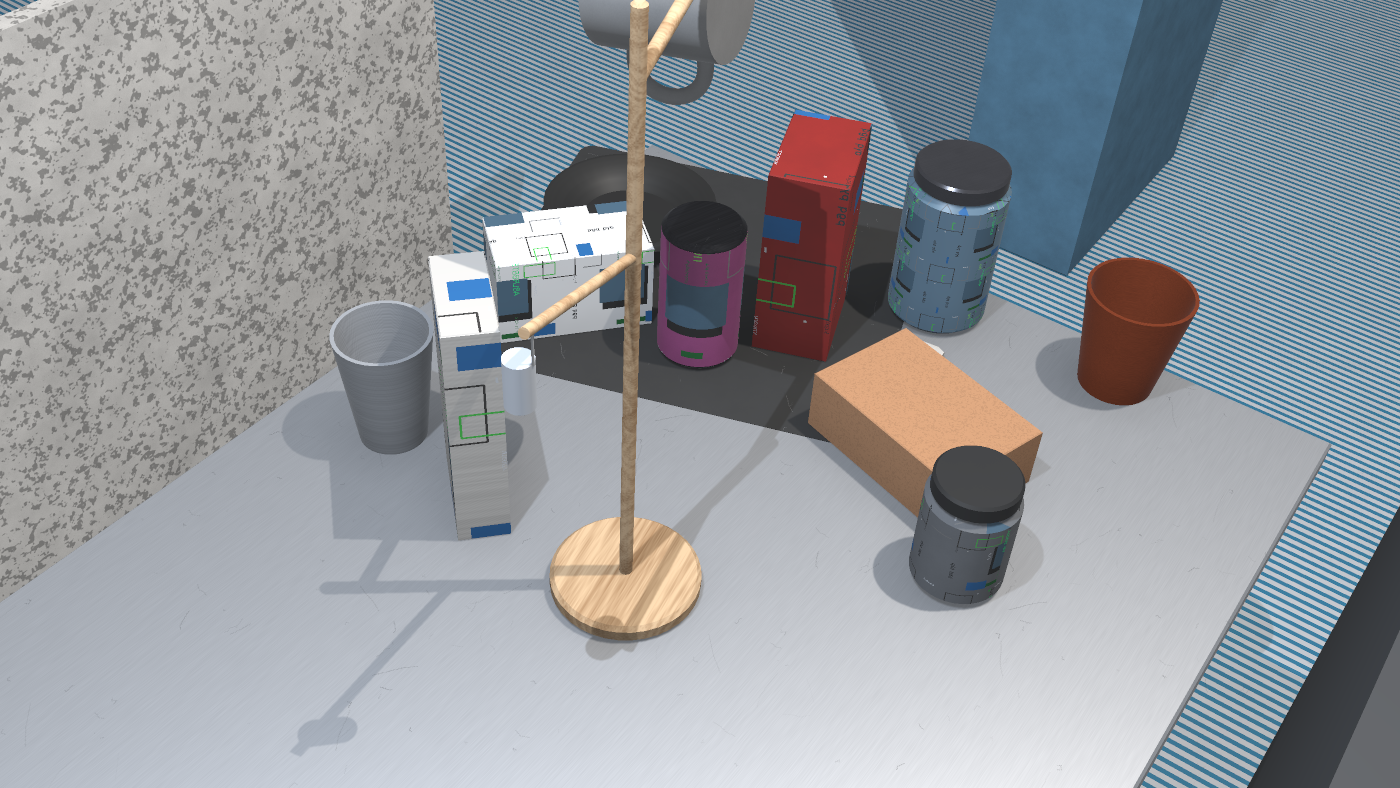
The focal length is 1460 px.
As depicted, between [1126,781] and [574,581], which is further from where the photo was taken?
[574,581]

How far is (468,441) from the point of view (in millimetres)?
962

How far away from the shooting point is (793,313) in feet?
3.808

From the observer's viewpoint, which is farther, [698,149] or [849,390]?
[698,149]

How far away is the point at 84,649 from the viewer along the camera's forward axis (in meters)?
0.940

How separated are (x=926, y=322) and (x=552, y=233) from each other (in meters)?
0.315

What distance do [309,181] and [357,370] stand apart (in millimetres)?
514

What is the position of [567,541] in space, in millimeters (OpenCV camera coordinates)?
(-92, 102, 1010)

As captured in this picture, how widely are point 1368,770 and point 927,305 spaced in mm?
835

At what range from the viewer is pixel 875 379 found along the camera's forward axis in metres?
1.093

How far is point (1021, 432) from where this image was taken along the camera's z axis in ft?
3.472

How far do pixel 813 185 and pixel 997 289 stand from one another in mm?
1399

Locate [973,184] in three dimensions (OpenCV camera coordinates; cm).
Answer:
(21.1, -16.2, 112.8)

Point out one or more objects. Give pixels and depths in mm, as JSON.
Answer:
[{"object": "can", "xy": [700, 283], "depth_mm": 1109}]

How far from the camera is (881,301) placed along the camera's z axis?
1.247 m

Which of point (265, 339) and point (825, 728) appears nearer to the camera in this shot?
point (825, 728)

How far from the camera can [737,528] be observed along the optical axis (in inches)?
41.18

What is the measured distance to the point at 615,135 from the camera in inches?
106.39
